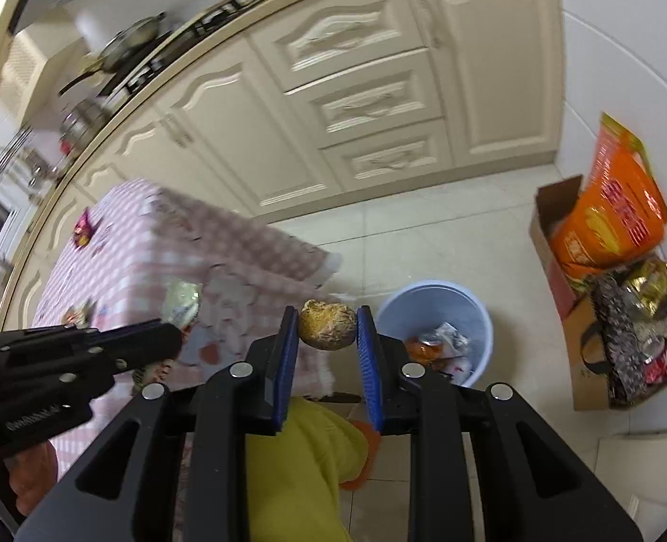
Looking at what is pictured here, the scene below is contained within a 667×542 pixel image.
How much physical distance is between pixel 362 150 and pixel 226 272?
71.7 centimetres

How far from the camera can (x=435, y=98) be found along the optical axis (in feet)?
2.176

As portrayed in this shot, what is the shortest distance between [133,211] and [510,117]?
943 millimetres

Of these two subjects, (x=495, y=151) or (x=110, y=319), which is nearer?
(x=110, y=319)

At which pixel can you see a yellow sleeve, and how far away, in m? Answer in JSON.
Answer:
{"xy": [297, 477], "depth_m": 0.286}

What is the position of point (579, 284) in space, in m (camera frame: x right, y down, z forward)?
(0.620, 0.054, 0.551)

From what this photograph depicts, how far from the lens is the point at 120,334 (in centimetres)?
11.7

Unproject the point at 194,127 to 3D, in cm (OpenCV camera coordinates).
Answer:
(-44.7, -44.8, 78.3)

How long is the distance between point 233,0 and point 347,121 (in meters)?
0.607

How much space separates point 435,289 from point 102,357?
1.885ft

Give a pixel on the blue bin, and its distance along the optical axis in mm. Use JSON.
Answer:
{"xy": [435, 303], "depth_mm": 636}

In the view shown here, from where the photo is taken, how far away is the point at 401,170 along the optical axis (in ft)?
3.025

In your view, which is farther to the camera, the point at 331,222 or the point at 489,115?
the point at 331,222

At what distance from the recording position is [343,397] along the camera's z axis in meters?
0.662

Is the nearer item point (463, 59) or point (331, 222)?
point (463, 59)

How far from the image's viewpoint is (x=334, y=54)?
1.893 feet

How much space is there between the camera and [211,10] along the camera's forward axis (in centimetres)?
56.8

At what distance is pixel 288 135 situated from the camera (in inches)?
32.22

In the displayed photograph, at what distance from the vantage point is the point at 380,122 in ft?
2.479

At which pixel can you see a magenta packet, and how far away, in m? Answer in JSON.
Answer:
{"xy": [84, 228], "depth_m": 0.328}
